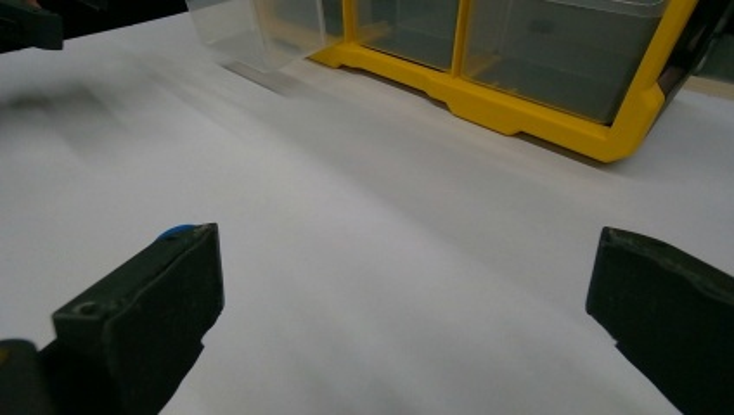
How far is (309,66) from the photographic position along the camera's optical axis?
0.39 meters

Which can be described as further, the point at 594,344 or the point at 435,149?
the point at 435,149

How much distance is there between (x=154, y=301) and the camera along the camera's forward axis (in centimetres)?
6.3

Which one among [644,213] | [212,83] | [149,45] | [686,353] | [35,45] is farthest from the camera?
[149,45]

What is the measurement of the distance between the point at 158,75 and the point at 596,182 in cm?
41.1

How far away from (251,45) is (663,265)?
0.33 metres

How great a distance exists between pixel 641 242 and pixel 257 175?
22.4 centimetres

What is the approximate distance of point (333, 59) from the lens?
14.65 inches

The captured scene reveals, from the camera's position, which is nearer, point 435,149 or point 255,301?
point 255,301

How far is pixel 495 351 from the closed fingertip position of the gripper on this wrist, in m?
0.09

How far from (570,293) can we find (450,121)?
0.529ft

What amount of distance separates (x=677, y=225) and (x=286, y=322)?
8.52 inches

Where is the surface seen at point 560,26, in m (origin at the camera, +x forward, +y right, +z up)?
(0.230, 0.119, 0.111)

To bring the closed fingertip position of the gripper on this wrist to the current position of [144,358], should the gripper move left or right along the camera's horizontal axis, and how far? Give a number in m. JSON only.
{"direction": "left", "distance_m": 0.045}

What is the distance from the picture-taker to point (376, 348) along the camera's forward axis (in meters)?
0.16

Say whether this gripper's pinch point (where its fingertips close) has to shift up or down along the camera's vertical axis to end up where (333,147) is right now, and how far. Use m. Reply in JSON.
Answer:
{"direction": "up", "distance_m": 0.050}

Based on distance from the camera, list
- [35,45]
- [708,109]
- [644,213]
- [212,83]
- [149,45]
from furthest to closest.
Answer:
1. [149,45]
2. [212,83]
3. [708,109]
4. [35,45]
5. [644,213]

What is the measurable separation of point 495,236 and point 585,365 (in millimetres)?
76

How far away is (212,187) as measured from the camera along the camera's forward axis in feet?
0.82

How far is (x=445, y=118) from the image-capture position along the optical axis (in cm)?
29.9

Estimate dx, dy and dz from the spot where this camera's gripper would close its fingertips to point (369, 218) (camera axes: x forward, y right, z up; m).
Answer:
(0.109, -0.007, 0.000)

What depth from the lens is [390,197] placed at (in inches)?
9.19

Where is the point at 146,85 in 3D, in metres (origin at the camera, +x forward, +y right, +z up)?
(0.372, -0.219, 0.121)

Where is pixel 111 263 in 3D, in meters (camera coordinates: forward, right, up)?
(0.205, -0.140, -0.031)

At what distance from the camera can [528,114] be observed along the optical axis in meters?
0.26

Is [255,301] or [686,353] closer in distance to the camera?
[686,353]

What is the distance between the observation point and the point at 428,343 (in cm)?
16.4
